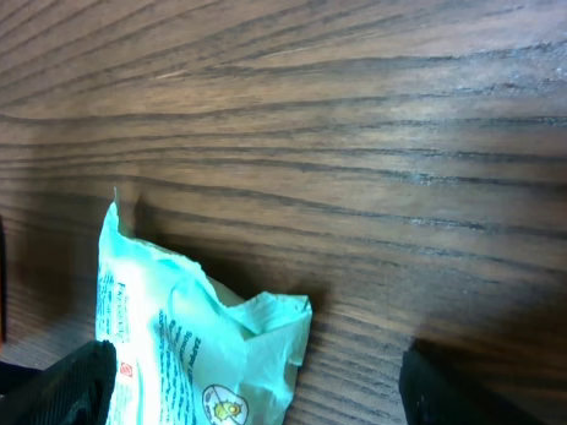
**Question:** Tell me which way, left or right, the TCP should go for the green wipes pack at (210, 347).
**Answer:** left

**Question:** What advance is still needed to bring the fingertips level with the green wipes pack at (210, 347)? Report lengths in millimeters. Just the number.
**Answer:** 11

